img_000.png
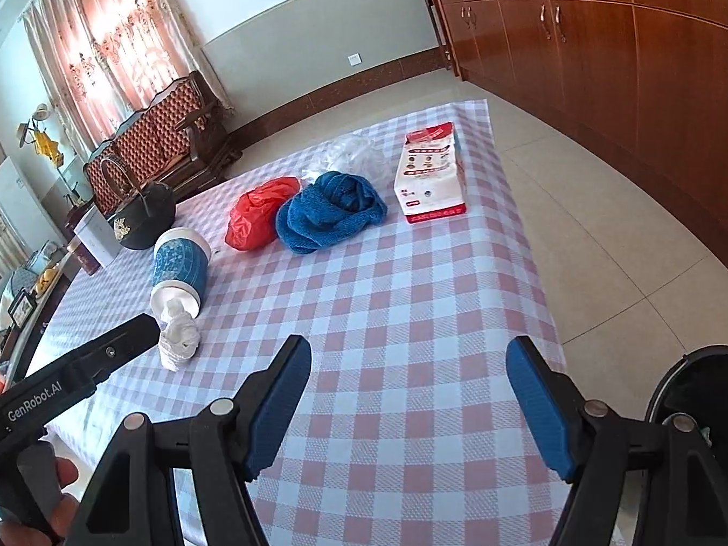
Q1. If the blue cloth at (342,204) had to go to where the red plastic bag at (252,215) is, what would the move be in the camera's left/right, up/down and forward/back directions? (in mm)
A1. left 93 mm, down 6 mm, forward 15 mm

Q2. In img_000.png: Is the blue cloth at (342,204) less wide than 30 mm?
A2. no

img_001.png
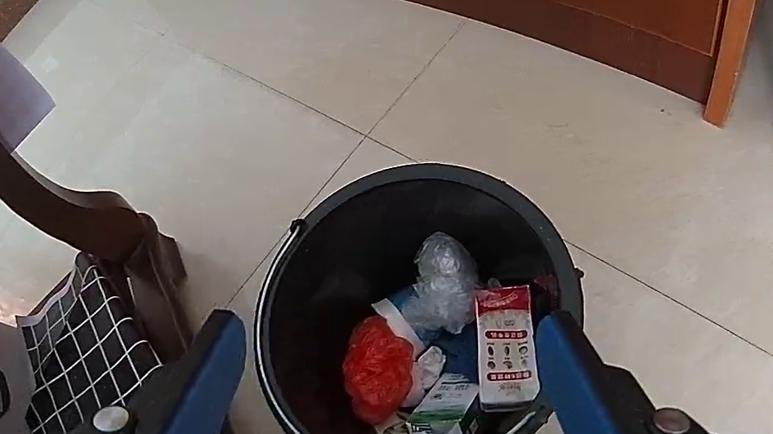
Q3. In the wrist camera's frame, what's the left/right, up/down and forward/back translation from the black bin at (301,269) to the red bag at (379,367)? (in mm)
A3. right 64 mm, down 90 mm, forward 9 mm

